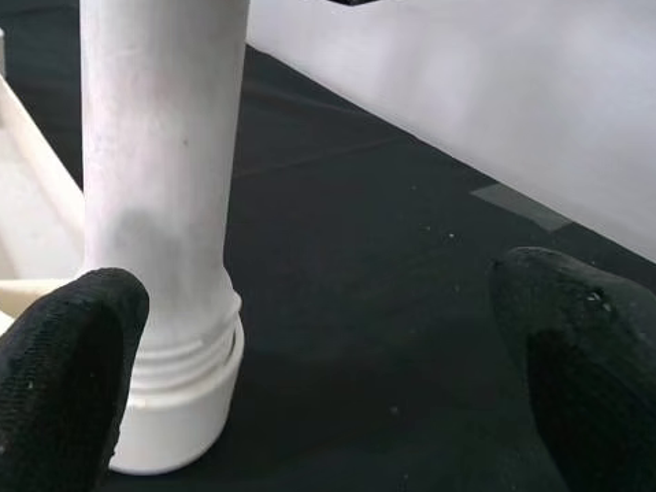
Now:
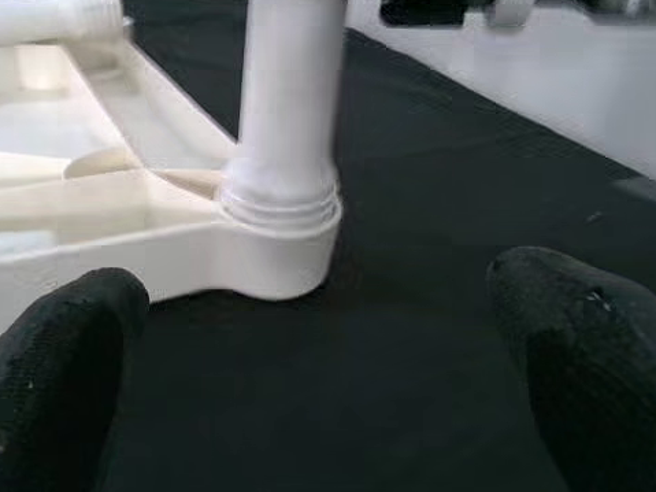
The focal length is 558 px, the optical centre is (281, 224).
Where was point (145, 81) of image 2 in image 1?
[9, 113]
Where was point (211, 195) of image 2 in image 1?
hidden
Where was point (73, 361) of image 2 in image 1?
on the gripper
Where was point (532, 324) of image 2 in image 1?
on the gripper
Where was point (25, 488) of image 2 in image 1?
on the gripper
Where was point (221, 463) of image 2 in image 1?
out of view
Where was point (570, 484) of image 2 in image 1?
on the gripper
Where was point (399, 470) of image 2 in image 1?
out of view
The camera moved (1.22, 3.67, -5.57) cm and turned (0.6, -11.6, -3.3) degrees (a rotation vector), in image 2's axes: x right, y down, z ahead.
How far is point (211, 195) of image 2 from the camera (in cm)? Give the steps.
Match in image 1: hidden, so can't triangulate
Estimated depth ~ 25.6 cm
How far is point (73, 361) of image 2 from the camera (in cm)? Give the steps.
Match in image 1: it moves with the camera, so can't triangulate
Estimated depth ~ 6.9 cm
